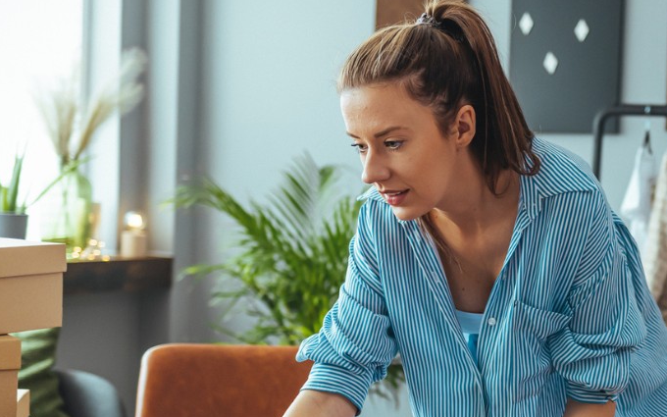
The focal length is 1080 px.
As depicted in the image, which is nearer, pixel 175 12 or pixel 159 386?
pixel 159 386

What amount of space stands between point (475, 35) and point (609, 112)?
5.66 feet

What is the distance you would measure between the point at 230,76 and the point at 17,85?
2.70ft

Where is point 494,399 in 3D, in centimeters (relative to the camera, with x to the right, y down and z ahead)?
(25, 30, 167)

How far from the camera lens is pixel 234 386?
2213 millimetres

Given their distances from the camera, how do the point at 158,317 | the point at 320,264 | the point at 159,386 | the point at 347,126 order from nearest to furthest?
1. the point at 347,126
2. the point at 159,386
3. the point at 320,264
4. the point at 158,317

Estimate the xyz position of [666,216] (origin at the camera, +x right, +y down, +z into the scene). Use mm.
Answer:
(995, 22, 3151)

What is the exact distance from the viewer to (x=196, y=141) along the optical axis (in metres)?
4.42

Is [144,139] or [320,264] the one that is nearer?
[320,264]

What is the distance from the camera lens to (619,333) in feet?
5.16

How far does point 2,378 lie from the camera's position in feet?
5.14

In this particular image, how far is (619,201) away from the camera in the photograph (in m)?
3.65

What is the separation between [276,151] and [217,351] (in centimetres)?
210

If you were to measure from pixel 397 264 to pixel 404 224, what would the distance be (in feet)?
0.20

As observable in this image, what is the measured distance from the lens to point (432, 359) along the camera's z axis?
1.68m

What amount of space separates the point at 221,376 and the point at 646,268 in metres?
1.48

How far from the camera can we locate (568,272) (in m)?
1.59

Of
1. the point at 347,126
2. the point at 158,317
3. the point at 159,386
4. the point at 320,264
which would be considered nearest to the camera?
the point at 347,126

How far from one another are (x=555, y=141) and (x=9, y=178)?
1936mm

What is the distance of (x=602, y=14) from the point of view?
3.67m

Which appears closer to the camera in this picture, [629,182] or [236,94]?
[629,182]

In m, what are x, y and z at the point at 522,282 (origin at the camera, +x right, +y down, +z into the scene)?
(0.28, 0.11, 1.60)

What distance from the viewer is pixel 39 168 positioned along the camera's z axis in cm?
406
